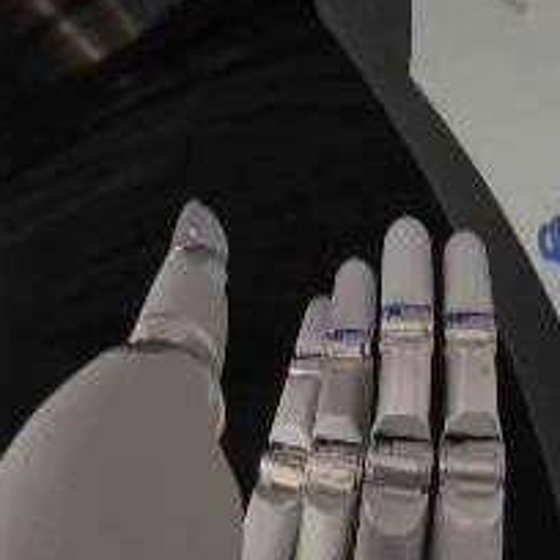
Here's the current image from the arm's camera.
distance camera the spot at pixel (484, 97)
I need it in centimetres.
I'd estimate 23.1 centimetres.
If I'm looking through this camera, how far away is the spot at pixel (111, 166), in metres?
Somewhere near 1.102 metres.
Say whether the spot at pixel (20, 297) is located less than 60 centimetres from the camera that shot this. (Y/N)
N
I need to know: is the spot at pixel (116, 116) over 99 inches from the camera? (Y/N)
N
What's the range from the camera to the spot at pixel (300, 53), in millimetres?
That's 1170 millimetres.
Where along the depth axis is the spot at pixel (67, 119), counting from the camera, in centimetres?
122.0 centimetres or so.
